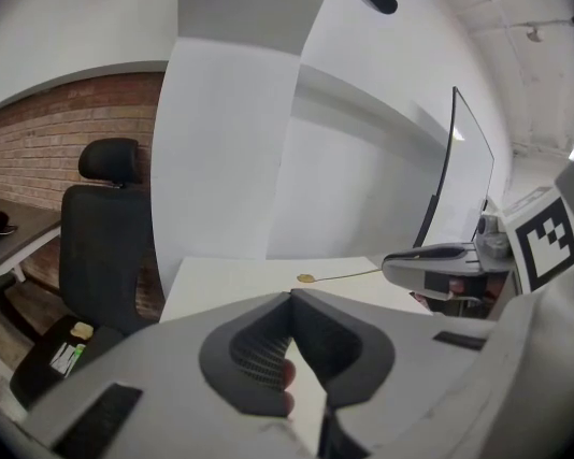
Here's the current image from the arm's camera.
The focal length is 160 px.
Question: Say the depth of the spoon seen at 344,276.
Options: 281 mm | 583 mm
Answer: 583 mm

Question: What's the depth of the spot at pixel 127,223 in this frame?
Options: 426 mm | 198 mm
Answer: 426 mm

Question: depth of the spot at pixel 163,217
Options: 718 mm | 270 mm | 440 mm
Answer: 440 mm

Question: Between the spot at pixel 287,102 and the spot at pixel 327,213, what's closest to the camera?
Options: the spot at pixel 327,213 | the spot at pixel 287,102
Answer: the spot at pixel 287,102

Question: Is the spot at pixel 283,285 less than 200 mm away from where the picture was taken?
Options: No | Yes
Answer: No

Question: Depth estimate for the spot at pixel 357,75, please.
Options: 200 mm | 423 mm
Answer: 423 mm

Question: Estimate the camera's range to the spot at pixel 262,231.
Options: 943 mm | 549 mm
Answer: 549 mm

